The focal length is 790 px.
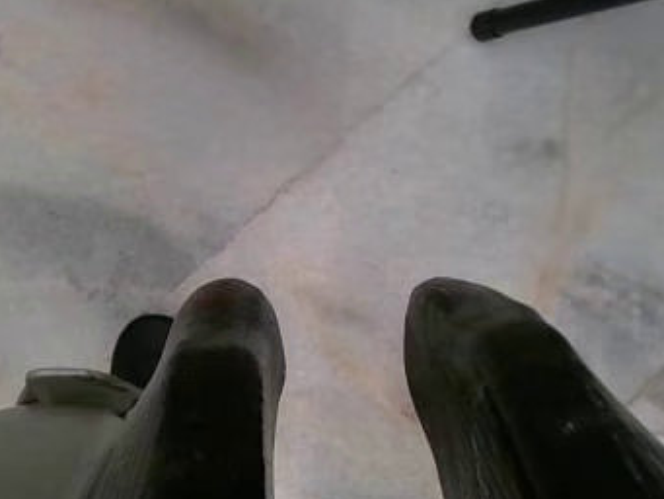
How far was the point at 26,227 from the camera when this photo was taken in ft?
2.08

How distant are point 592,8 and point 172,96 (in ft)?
1.10

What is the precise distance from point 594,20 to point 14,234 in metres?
0.53

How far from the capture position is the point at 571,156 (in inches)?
27.33

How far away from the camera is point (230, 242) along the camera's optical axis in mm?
655

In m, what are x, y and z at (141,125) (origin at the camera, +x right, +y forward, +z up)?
(-0.161, 0.651, 0.104)

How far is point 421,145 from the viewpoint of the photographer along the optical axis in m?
0.68

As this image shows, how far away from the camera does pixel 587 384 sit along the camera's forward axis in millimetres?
83

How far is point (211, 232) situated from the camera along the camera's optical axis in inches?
25.74

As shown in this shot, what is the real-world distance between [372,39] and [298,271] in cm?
20.8

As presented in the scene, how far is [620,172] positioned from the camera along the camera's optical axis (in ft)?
2.29

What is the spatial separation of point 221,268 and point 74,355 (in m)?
0.14

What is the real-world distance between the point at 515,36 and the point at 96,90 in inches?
14.23

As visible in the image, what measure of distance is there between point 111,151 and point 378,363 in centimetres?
28.7

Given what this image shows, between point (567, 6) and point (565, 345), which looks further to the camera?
point (567, 6)

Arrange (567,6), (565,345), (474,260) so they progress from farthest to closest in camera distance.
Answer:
(474,260), (567,6), (565,345)

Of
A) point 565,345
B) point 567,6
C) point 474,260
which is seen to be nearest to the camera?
point 565,345

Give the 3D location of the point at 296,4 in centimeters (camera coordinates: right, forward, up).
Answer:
(-3.1, 67.1, 20.9)

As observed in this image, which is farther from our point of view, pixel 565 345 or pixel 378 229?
pixel 378 229

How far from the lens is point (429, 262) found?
0.68 metres

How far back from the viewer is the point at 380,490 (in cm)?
66.0

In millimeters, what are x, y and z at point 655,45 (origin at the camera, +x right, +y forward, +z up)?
(279, 708, 177)

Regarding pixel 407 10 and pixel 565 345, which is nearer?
pixel 565 345
